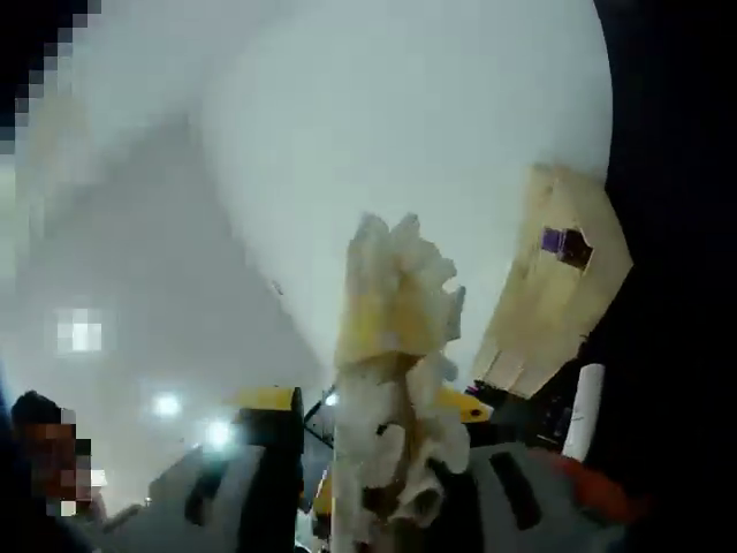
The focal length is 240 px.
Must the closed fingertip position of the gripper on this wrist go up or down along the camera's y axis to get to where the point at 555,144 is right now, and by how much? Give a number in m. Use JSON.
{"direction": "up", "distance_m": 0.265}

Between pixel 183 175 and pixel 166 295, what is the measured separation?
0.697 metres

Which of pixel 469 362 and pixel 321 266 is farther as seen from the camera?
pixel 321 266

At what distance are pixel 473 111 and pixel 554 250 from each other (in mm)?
271

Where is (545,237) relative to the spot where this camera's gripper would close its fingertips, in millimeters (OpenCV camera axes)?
(188, -98, 89)

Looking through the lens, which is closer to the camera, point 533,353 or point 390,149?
point 533,353

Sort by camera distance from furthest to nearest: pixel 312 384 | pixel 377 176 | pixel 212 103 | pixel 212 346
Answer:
pixel 312 384
pixel 212 346
pixel 212 103
pixel 377 176

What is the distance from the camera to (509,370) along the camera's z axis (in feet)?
1.140

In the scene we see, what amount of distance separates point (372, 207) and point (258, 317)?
4.558 feet

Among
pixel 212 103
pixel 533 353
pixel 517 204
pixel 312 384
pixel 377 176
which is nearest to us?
pixel 533 353

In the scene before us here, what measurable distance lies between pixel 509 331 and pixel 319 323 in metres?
1.304

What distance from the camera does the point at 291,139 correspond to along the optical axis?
0.623 m

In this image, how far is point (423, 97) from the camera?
1.142ft

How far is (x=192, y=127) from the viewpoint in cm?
93.2

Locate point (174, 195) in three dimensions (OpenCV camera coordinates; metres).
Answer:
(-1.035, -0.434, 0.956)

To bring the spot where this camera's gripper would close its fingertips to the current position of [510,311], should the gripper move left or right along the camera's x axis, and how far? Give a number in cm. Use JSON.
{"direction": "right", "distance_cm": 24.0}

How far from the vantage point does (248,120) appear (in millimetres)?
668

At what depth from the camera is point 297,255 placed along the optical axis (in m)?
1.089

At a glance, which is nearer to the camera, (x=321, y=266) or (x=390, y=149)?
(x=390, y=149)

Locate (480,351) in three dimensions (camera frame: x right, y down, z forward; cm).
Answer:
(19.3, 12.9, 36.6)

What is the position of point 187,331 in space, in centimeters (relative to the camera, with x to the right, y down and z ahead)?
(-116.4, 35.9, 123.7)

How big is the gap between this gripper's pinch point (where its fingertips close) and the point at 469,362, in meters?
0.804

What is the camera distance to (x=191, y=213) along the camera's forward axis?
42.63 inches

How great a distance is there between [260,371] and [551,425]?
2.064 m

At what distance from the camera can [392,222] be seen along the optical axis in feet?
2.010

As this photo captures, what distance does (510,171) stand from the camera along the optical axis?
344mm

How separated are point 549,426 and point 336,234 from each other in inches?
29.99
